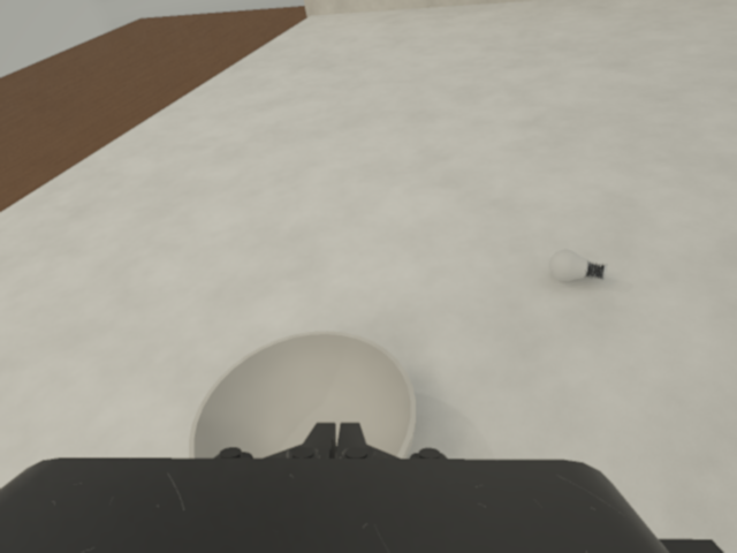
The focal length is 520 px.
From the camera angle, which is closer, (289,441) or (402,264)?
(289,441)

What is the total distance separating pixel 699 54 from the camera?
29.49 inches

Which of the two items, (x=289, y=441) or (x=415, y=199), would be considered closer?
(x=289, y=441)

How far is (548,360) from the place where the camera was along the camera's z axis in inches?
14.31

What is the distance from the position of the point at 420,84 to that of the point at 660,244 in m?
0.50

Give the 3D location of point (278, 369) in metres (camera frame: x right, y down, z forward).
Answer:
(-0.062, 0.064, 0.358)

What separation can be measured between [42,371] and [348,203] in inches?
12.80

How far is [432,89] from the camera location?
2.616 ft

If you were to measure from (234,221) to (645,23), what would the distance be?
31.08 inches

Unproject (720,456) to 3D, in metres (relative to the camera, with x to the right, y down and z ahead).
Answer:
(0.198, 0.101, 0.293)

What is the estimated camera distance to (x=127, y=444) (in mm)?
360

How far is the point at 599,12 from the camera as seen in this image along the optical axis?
0.98m

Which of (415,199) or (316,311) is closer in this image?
(316,311)

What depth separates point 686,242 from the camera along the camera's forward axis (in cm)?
43.8

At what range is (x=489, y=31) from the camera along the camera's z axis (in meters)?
0.98

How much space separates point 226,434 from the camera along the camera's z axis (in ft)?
1.08

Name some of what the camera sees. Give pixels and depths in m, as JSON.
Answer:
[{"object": "bowl", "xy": [306, 394], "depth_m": 0.359}]

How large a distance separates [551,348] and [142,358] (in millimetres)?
320
